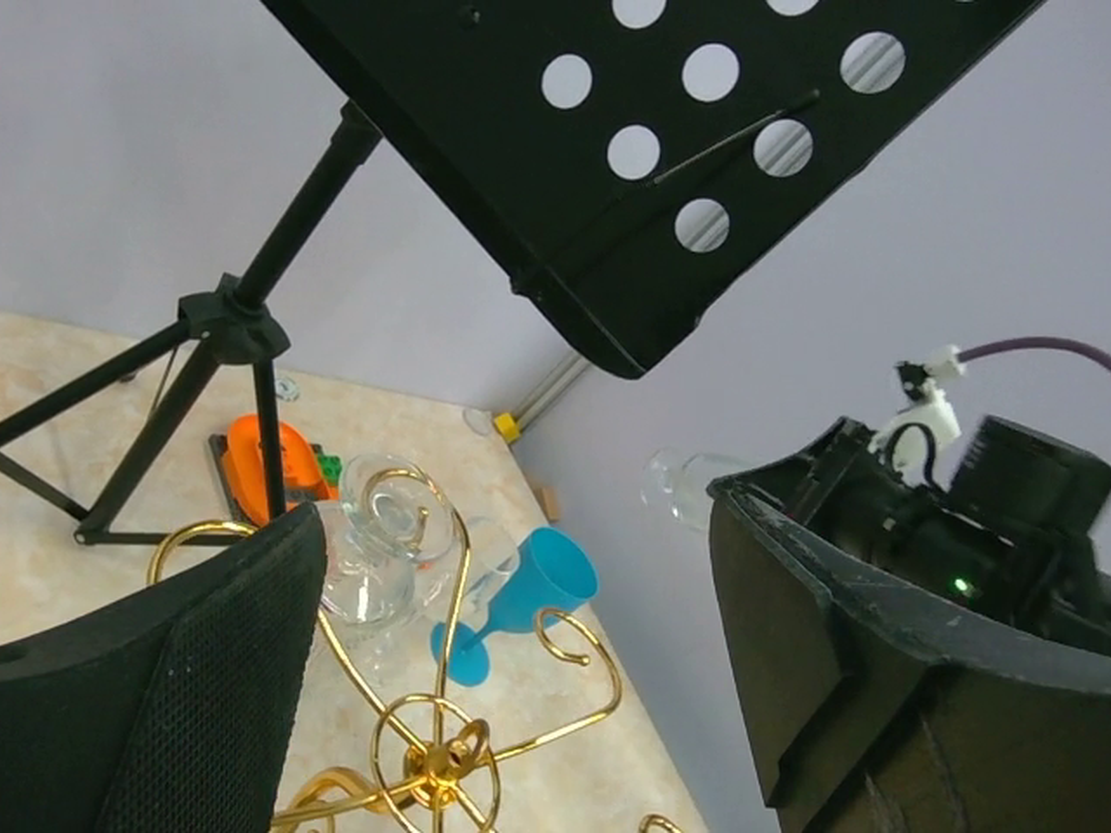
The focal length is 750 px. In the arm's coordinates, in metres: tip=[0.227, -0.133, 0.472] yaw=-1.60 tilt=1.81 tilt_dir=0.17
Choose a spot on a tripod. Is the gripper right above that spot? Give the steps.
Tripod: pixel (226, 321)
Spot straight below the gripper: below the image
Gap right in the image ≈ -0.082 m
Gap up in the image ≈ 0.287 m
Image right, in the arm's axes = (cos(yaw), sin(yaw)) = (cos(-1.60), sin(-1.60)) = (-0.029, -1.000)
Image up, in the arm's axes = (-sin(yaw), cos(yaw)) = (1.000, -0.029)
Move = gap right * image right + gap up * image up = -0.082 * (-0.029, -1.000) + 0.287 * (1.000, -0.029) = (0.289, 0.074) m
Goal = tip + move = (0.227, -0.133) + (0.289, 0.074) = (0.516, -0.059) m
Length of the move = sqrt(0.289^2 + 0.074^2) = 0.298 m
Lined up (within 0.02 m)? 0.298 >= 0.02, so no
